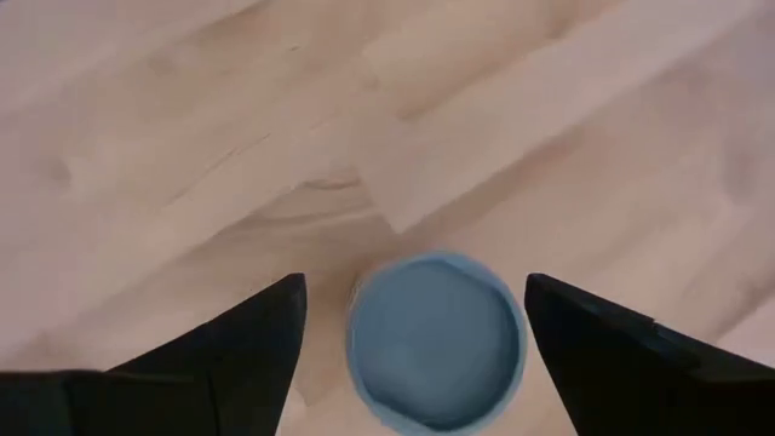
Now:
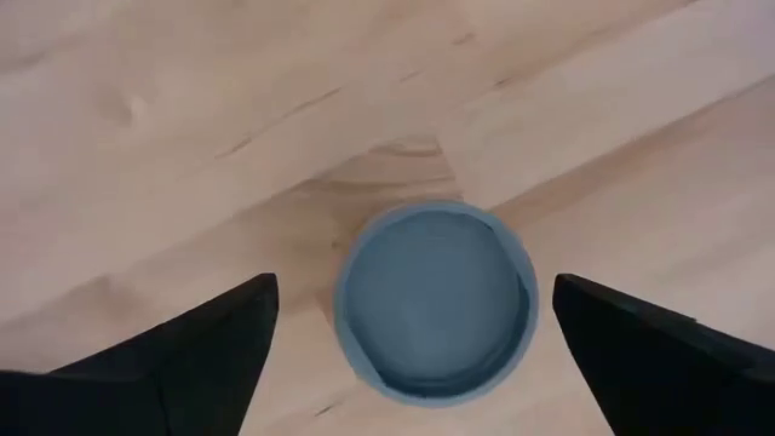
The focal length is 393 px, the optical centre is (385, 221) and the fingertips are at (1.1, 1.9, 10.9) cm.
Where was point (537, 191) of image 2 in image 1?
[450, 206]
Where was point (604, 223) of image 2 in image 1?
[515, 228]
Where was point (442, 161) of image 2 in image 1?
[363, 189]
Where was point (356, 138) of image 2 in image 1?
[282, 178]
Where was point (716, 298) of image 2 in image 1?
[624, 288]
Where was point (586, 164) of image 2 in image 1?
[489, 178]
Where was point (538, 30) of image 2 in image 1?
[432, 71]
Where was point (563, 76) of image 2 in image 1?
[459, 106]
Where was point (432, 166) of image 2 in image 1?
[354, 195]
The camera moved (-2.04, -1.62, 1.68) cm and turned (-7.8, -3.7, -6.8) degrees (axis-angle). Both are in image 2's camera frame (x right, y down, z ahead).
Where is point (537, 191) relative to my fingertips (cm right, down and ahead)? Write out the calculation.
Same point in image 1: (450, 206)
Lens distortion: small
With the camera's turn undone = (450, 206) rotated by (7.8, 3.7, 6.8) degrees = (482, 161)
Disparity in x = 482 - 537 = -55 px
Pixels from centre = 482 - 385 = 97 px
Depth = (focal length × move right - pixels from centre × move ahead) / disparity = (393 × (-2.04) - 97 × 1.68) / (-55) = (-801.72 - 162.96) / (-55) = -964.68 / (-55) = 17.5 cm
Right of the camera = (x - centre x) × depth / focal length = (537 - 385) × 17.5 / 393 = 6.8 cm
Down from the camera = (y - centre y) × depth / focal length = (191 - 221) × 17.5 / 393 = -1.3 cm
Offset = (right, down, depth) - fingertips = (6.8, -1.3, 17.5) - (1.1, 1.9, 10.9) = (5.7, -3.2, 6.6) cm
Between the fingers? no
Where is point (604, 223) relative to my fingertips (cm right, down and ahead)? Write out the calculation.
Same point in image 1: (515, 228)
Lens distortion: small
With the camera's turn undone = (515, 228) rotated by (7.8, 3.7, 6.8) degrees = (546, 191)
Disparity in x = 546 - 604 = -58 px
Pixels from centre = 546 - 385 = 161 px
Depth = (focal length × move right - pixels from centre × move ahead) / disparity = (393 × (-2.04) - 161 × 1.68) / (-58) = (-801.72 - 270.48) / (-58) = -1072.2 / (-58) = 18.5 cm
Right of the camera = (x - centre x) × depth / focal length = (604 - 385) × 18.5 / 393 = 10.3 cm
Down from the camera = (y - centre y) × depth / focal length = (223 - 221) × 18.5 / 393 = 0.1 cm
Offset = (right, down, depth) - fingertips = (10.3, 0.1, 18.5) - (1.1, 1.9, 10.9) = (9.2, -1.8, 7.6) cm
Between the fingers? no
